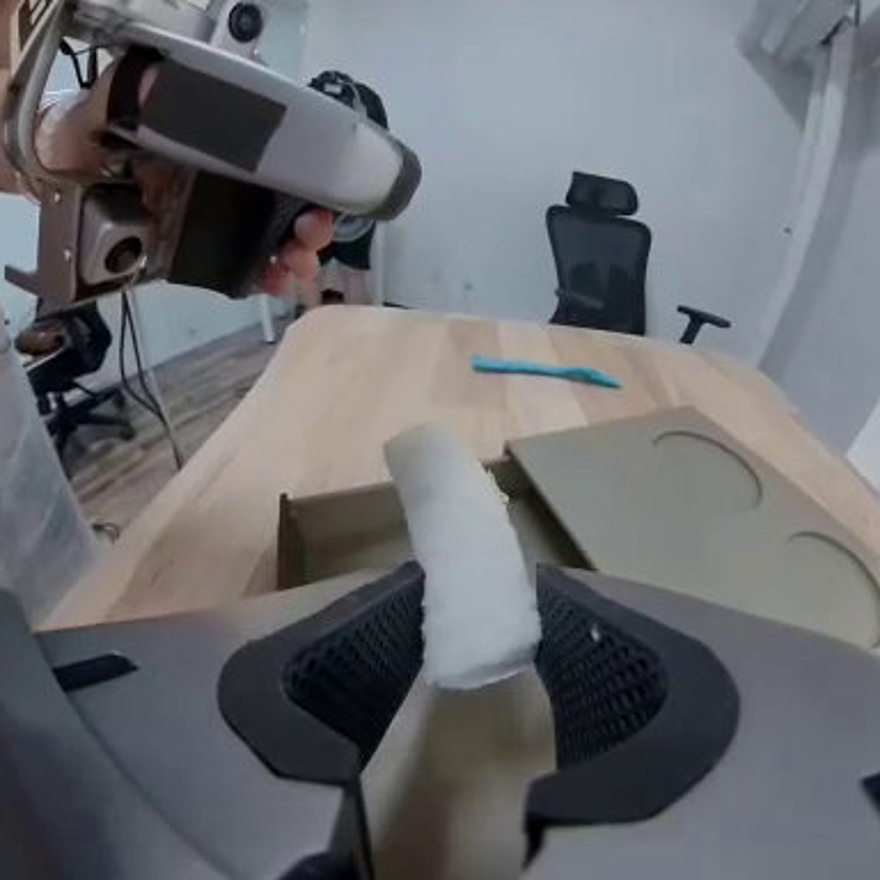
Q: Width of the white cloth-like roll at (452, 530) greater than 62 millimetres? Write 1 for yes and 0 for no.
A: 0
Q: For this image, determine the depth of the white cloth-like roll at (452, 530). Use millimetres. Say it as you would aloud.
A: One hundred six millimetres.
